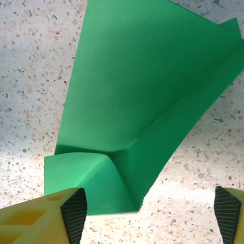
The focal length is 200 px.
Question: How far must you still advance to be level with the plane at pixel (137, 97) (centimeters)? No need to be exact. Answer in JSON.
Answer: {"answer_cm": 5}

